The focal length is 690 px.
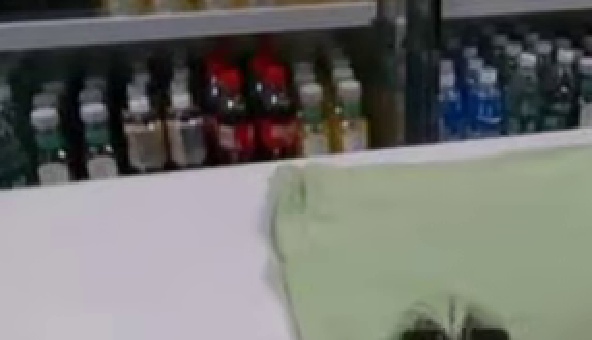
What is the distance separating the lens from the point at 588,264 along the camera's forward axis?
35.3 cm

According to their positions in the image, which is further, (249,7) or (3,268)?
(249,7)

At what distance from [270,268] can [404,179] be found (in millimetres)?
119

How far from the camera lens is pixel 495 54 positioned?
133.9cm

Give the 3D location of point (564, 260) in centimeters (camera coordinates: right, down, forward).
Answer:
(14.8, 5.0, 35.9)

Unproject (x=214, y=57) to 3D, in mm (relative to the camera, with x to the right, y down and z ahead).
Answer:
(-141, -204, 1279)

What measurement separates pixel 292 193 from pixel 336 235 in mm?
51

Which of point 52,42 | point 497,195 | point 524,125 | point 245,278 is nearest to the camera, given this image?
point 245,278

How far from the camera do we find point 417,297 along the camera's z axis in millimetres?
339

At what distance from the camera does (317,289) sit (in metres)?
0.35

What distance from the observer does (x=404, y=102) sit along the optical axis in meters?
1.15

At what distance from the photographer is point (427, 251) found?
0.38 m

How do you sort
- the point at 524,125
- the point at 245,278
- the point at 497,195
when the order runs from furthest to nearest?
the point at 524,125
the point at 497,195
the point at 245,278

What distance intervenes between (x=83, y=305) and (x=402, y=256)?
0.538 feet

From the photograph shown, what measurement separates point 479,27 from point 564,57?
8.60 inches

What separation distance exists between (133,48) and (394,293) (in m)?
1.12

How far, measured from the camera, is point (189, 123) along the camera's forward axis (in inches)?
47.25

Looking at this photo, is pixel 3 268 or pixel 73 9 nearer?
pixel 3 268

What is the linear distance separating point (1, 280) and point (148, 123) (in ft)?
2.71

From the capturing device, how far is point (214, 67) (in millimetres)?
1235

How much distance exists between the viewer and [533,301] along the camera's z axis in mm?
330

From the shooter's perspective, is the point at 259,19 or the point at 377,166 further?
the point at 259,19

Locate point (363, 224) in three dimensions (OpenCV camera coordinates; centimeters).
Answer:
(4.1, 3.2, 40.3)
